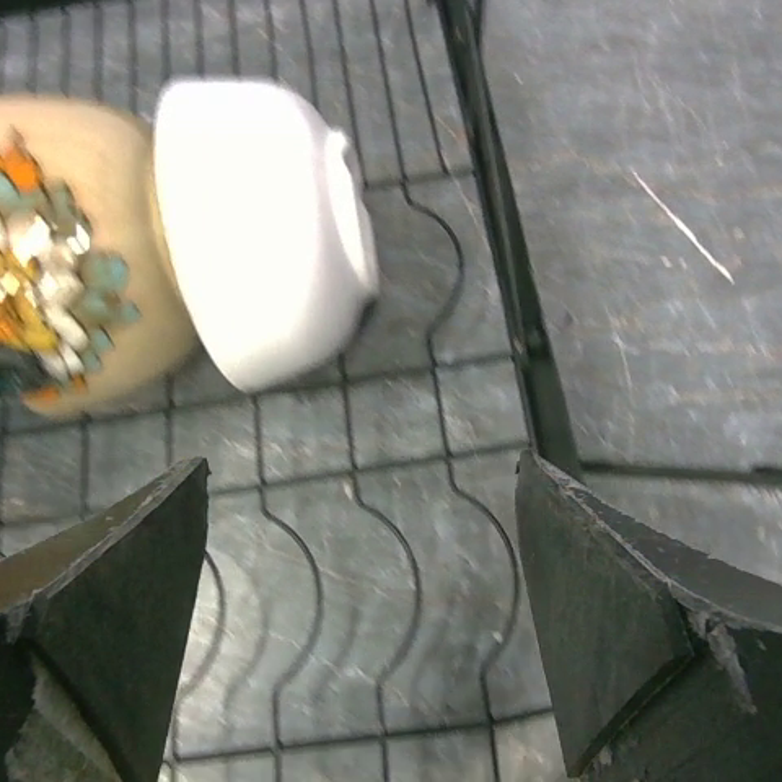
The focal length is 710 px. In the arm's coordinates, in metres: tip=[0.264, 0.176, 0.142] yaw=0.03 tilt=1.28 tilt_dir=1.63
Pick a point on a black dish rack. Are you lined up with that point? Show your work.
Black dish rack: pixel (364, 675)
Where the gripper would land if lowered vertically: (400, 568)
Error right in the picture ≈ -0.014 m
Error up in the picture ≈ -0.038 m
Picture right, in the arm's axes = (cos(yaw), sin(yaw)) = (cos(0.03), sin(0.03)) = (1.000, 0.030)
Picture up, in the arm's axes = (-sin(yaw), cos(yaw)) = (-0.030, 1.000)
Move = error right * picture right + error up * picture up = -0.014 * (1.000, 0.030) + (-0.038) * (-0.030, 1.000) = (-0.013, -0.038) m
Target = tip + move = (0.264, 0.176) + (-0.013, -0.038) = (0.251, 0.138) m
Distance to move = sqrt((-0.013)^2 + (-0.038)^2) = 0.040 m
Lined up (within 0.02 m)? 0.040 >= 0.02, so no
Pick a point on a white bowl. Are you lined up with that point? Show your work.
White bowl: pixel (258, 180)
Where the gripper would land if lowered vertically: (400, 568)
Error right in the picture ≈ -0.035 m
Error up in the picture ≈ 0.101 m
Picture right, in the arm's axes = (cos(yaw), sin(yaw)) = (cos(0.03), sin(0.03)) = (1.000, 0.030)
Picture up, in the arm's axes = (-sin(yaw), cos(yaw)) = (-0.030, 1.000)
Move = error right * picture right + error up * picture up = -0.035 * (1.000, 0.030) + 0.101 * (-0.030, 1.000) = (-0.038, 0.100) m
Target = tip + move = (0.264, 0.176) + (-0.038, 0.100) = (0.226, 0.276) m
Distance to move = sqrt((-0.038)^2 + 0.100^2) = 0.107 m
Lined up (within 0.02 m)? 0.107 >= 0.02, so no
